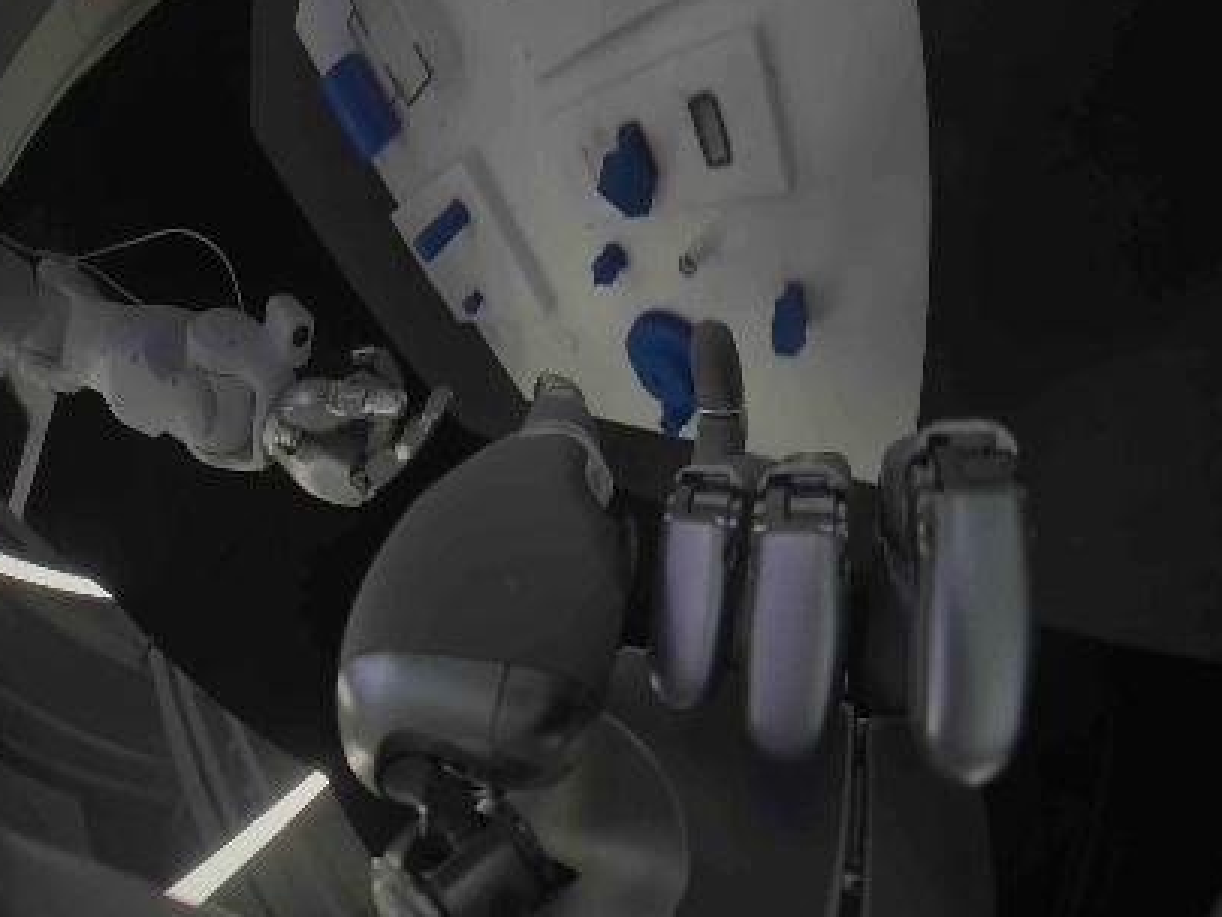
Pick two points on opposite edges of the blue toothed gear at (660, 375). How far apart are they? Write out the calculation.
Physical size ≈ 7.2 cm
Opposite edges: (655, 311), (665, 431)
Size in the image = sqrt((665 - 655)^2 + (431 - 311)^2) = 120 px
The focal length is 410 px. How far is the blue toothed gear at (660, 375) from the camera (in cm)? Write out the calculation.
Depth = focal length * physical size / size in the image = 410 * 7.2 / 120 = 24.6 cm
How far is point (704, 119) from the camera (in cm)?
13.6
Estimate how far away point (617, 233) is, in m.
0.216
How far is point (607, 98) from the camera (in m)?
0.150
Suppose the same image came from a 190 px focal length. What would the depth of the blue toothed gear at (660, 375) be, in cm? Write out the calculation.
Depth = focal length * physical size / size in the image = 190 * 7.2 / 120 = 11.4 cm
